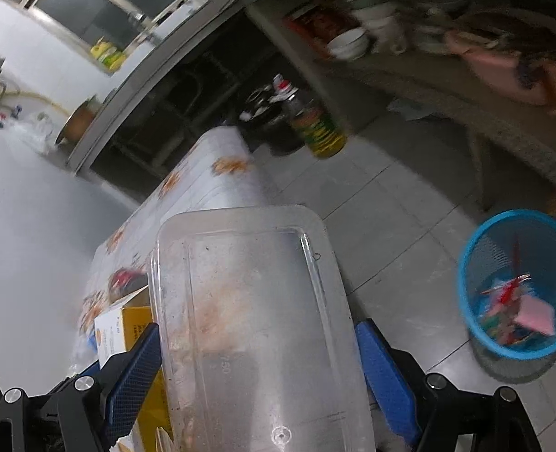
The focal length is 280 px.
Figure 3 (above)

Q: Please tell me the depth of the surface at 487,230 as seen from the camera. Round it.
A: 0.40 m
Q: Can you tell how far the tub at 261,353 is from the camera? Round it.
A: 0.11 m
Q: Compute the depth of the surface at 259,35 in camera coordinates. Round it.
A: 1.26 m
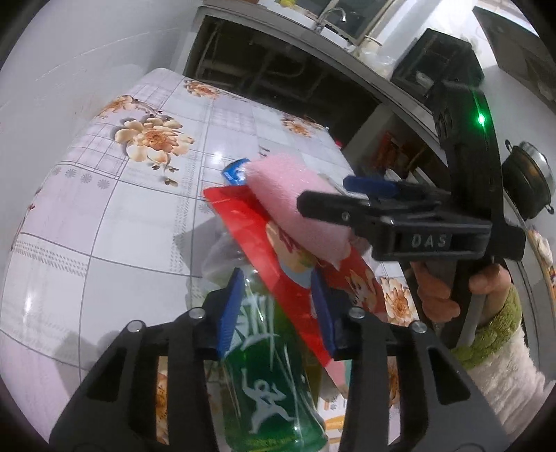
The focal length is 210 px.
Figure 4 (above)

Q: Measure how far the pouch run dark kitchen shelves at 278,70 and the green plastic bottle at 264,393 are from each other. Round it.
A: 1.43 m
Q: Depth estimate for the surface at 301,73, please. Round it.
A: 1.11 m
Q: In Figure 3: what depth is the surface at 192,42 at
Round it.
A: 0.93 m
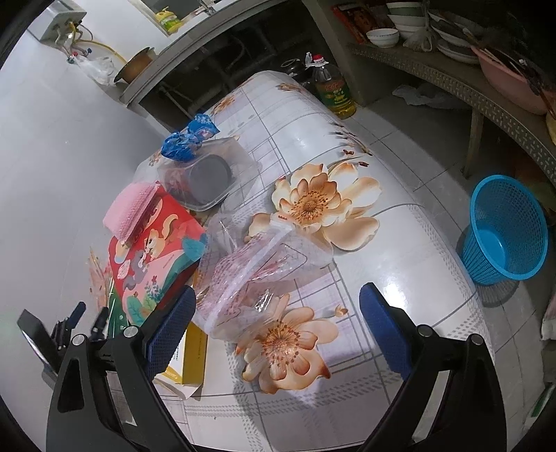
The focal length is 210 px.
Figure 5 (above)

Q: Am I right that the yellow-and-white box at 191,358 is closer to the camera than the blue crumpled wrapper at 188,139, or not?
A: yes
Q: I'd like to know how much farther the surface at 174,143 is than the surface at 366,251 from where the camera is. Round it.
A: 0.08 m
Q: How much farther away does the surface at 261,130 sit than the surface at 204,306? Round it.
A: 0.17 m
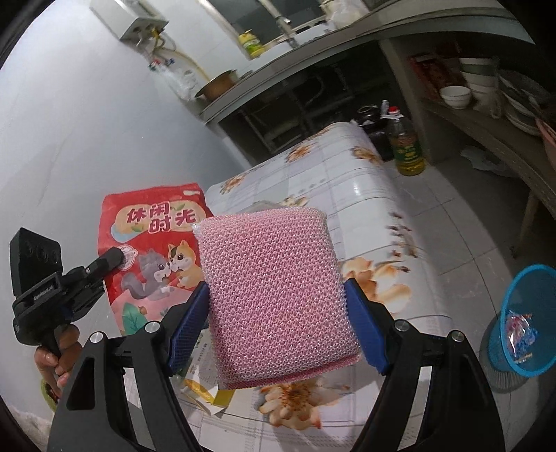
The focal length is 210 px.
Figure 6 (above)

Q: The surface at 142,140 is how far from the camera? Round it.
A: 0.66 m
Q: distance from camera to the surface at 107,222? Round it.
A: 0.18 m
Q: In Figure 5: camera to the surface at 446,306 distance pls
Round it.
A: 0.10 m
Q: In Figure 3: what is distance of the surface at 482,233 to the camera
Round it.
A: 0.40 m
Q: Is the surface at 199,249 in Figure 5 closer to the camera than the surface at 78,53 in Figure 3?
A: yes
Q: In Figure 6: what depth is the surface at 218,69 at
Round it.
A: 1.24 m
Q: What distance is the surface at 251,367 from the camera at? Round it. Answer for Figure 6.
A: 0.10 m
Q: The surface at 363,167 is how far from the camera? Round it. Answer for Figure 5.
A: 0.19 m
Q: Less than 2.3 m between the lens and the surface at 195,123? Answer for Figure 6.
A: yes
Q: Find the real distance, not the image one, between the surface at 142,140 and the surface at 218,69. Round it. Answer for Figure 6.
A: 1.04 m
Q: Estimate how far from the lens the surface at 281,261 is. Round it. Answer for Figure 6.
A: 0.12 m
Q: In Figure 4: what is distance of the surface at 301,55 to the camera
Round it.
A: 0.87 m
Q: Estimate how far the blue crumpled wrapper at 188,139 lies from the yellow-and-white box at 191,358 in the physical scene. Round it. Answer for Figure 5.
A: 0.24 m
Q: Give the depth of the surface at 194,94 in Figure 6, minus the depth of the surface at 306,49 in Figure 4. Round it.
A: 0.27 m
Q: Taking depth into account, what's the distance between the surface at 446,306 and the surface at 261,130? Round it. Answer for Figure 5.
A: 0.33 m
